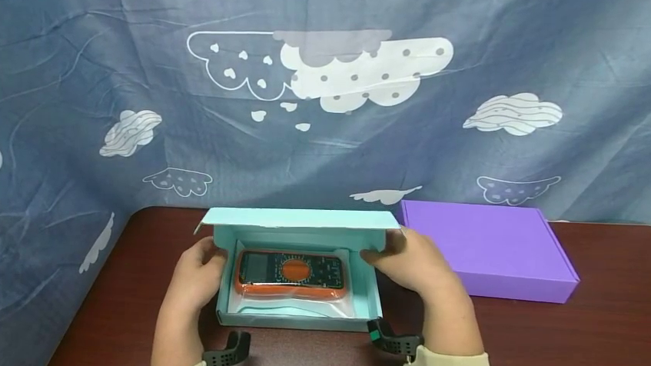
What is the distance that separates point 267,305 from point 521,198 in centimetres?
48.1

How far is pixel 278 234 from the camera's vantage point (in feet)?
1.97

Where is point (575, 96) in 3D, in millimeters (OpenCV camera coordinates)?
(341, -130, 566)

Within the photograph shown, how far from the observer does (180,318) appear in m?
0.37

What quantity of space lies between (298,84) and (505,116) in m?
0.34

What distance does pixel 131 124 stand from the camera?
1.723 feet

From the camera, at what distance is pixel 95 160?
0.51m

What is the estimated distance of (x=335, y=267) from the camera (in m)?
0.57

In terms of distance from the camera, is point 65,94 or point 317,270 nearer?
point 65,94

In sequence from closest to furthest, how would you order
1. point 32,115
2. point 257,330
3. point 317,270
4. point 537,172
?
1. point 32,115
2. point 257,330
3. point 317,270
4. point 537,172

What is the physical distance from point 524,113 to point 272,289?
0.48 meters

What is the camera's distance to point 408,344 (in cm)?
40.3

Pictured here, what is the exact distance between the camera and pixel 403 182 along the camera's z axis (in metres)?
0.69

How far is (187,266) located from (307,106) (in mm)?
288

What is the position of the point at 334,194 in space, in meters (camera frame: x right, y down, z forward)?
(0.015, 0.024, 0.659)

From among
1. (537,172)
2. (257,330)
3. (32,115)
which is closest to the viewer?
(32,115)

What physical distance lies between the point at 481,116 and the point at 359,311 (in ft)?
1.26

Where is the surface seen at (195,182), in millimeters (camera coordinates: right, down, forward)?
(-249, -1, 658)

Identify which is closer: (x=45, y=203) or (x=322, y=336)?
(x=45, y=203)

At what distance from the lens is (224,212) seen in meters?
0.43

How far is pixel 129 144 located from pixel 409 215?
0.48m

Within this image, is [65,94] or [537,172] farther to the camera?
[537,172]

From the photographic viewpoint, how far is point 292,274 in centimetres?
54.1
